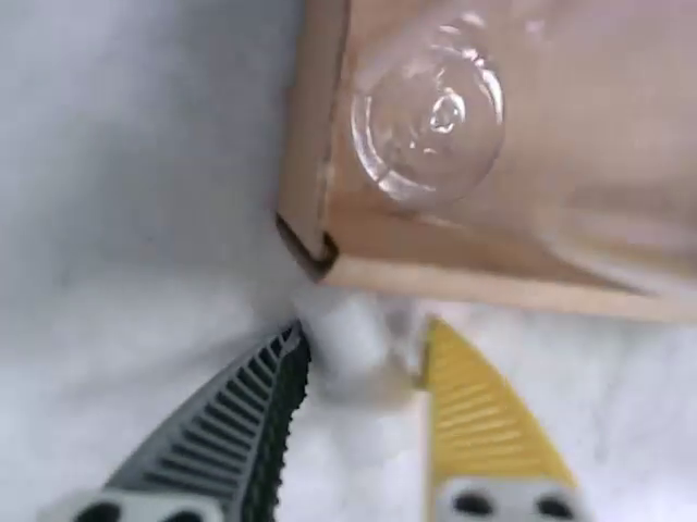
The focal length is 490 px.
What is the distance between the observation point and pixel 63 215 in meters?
0.107

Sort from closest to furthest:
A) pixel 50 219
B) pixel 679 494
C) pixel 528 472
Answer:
1. pixel 528 472
2. pixel 50 219
3. pixel 679 494

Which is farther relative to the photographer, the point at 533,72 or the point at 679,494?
the point at 679,494

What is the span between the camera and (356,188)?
123 millimetres

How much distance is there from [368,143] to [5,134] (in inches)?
3.08

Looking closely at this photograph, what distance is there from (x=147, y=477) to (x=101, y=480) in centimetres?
4.7

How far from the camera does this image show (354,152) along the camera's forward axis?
0.397ft

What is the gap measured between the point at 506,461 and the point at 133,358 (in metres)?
0.084

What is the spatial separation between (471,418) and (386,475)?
0.053m

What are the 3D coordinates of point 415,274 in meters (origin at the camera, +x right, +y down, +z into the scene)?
(0.010, 0.002, 0.075)

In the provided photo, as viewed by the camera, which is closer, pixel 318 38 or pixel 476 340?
pixel 318 38

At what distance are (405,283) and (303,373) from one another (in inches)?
2.09

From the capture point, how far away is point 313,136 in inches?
3.25

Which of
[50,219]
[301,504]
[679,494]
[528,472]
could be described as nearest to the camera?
[528,472]

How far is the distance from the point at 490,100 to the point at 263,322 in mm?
82

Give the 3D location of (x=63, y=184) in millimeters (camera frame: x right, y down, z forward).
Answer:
(-61, -17, 106)

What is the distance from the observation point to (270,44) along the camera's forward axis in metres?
0.113

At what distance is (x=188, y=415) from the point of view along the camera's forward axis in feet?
0.309

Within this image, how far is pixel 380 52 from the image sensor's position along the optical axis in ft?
0.389

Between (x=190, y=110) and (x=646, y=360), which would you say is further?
(x=646, y=360)

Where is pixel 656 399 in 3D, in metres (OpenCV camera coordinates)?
(0.103, 0.046, 0.165)

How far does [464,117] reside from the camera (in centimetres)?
12.8

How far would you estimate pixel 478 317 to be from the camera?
0.140 m
